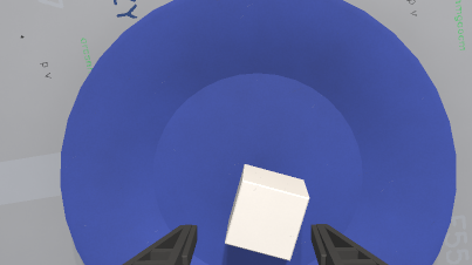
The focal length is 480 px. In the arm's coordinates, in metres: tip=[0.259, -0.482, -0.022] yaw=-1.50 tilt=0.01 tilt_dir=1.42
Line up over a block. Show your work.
Block: at (267, 212)
Where the gripper would land: (255, 196)
Gap right in the image ≈ 0.005 m
Gap up in the image ≈ -0.006 m
Image right, in the arm's axes = (cos(yaw), sin(yaw)) = (cos(-1.50), sin(-1.50)) = (0.071, -0.997)
Image up, in the arm's axes = (-sin(yaw), cos(yaw)) = (0.997, 0.071)
Move = gap right × image right + gap up × image up = 0.005 × (0.071, -0.997) + (-0.006) × (0.997, 0.071) = (-0.006, -0.005) m
Target = tip + move = (0.259, -0.482) + (-0.006, -0.005) = (0.253, -0.487) m
Distance to move = √((-0.006)² + (-0.005)²) = 0.008 m
Already lined up (within 0.02 m)? 0.008 < 0.02, so yes
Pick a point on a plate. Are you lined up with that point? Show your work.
Plate: at (269, 113)
Where the gripper would land: (255, 196)
Gap right in the image ≈ 0.006 m
Gap up in the image ≈ 0.032 m
Image right, in the arm's axes = (cos(yaw), sin(yaw)) = (cos(-1.50), sin(-1.50)) = (0.071, -0.997)
Image up, in the arm's axes = (-sin(yaw), cos(yaw)) = (0.997, 0.071)
Move = gap right × image right + gap up × image up = 0.006 × (0.071, -0.997) + 0.032 × (0.997, 0.071) = (0.032, -0.004) m
Target = tip + move = (0.259, -0.482) + (0.032, -0.004) = (0.291, -0.486) m
Distance to move = √(0.032² + (-0.004)²) = 0.032 m
Lined up (within 0.02 m)? 0.032 ≥ 0.02, so no
